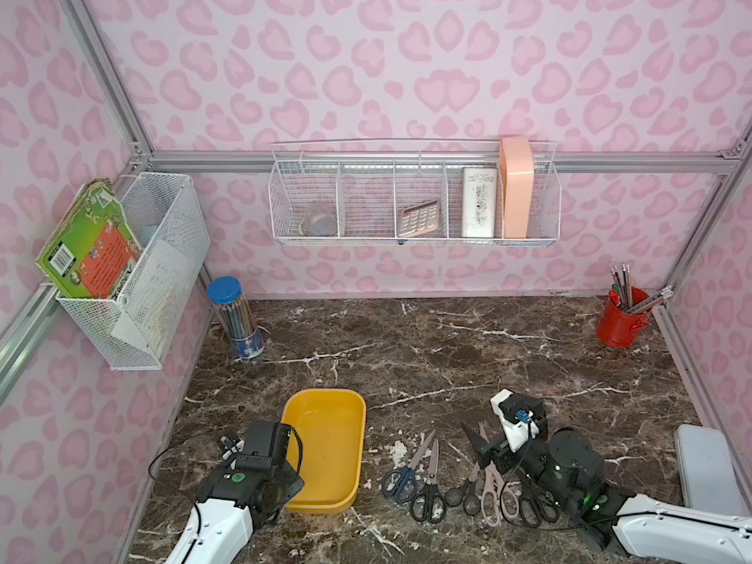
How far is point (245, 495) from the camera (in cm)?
56.9
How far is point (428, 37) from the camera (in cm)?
82.7
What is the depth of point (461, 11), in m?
0.797
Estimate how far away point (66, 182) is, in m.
0.772
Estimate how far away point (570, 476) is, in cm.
62.8
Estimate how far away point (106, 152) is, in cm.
86.2
